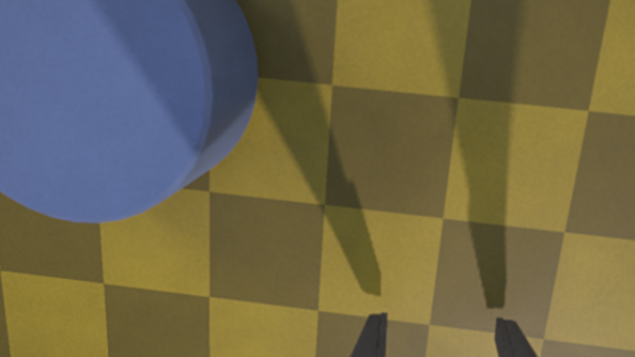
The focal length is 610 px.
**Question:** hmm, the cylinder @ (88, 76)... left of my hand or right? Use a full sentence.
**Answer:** In this image, the cylinder @ (88, 76) sits on the gripper's left.

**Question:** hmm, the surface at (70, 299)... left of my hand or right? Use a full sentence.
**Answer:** In this image, the surface at (70, 299) sits on the gripper's left.

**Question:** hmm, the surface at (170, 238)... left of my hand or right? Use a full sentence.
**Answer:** In this image, the surface at (170, 238) sits on the gripper's left.

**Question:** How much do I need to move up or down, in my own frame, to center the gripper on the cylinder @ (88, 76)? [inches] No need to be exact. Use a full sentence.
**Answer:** The vertical component of the cylinder @ (88, 76)'s offset from the gripper axis, in the wrist image, is 2 in up.

